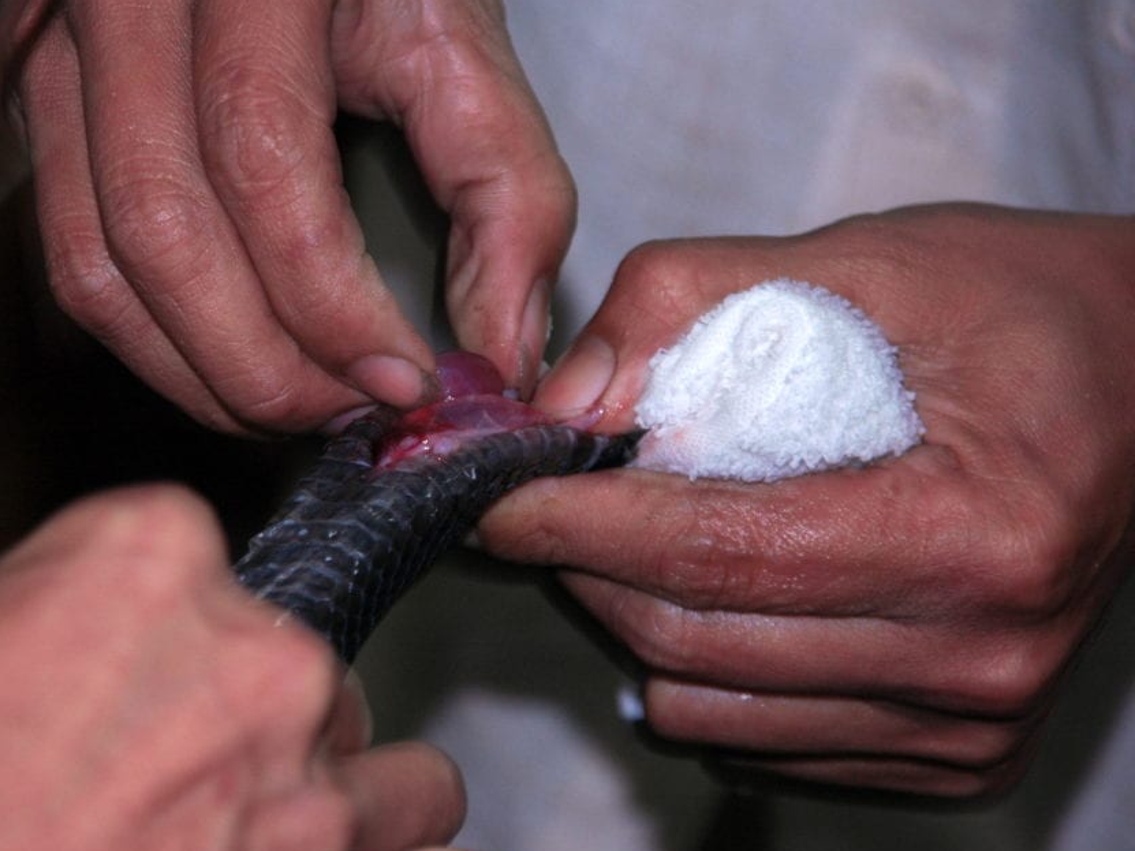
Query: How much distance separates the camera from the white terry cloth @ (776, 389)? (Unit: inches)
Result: 12
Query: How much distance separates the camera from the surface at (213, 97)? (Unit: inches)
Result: 13
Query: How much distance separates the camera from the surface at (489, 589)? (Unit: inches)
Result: 18
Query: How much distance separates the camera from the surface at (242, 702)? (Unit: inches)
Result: 8
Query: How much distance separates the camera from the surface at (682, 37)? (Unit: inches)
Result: 17
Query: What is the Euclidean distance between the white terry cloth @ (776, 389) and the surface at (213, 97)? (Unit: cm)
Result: 10
